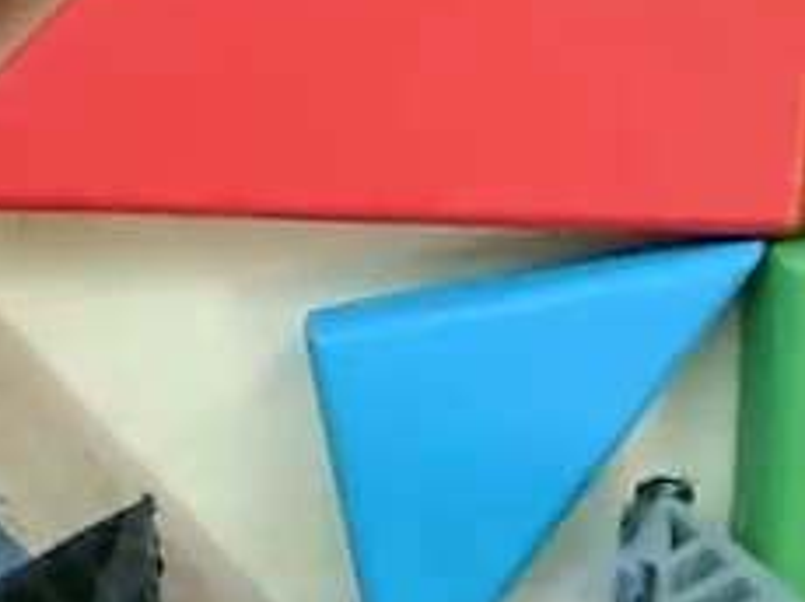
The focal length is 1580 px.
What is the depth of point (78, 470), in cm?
12.3
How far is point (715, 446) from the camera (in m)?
0.125
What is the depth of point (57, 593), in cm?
11.1
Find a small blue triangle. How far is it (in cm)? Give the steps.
Pixel: (481, 400)
Edge pixels: (340, 305), (583, 489)
Size in pixels = √((583 − 340)² + (489 − 305)²) = 305 px
Actual size ≈ 2.3 cm
Depth = focal length × actual size ÷ size in pixels = 1580 × 2.3 ÷ 305 = 11.9 cm
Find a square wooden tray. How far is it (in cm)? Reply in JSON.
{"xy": [85, 365], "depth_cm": 12.6}
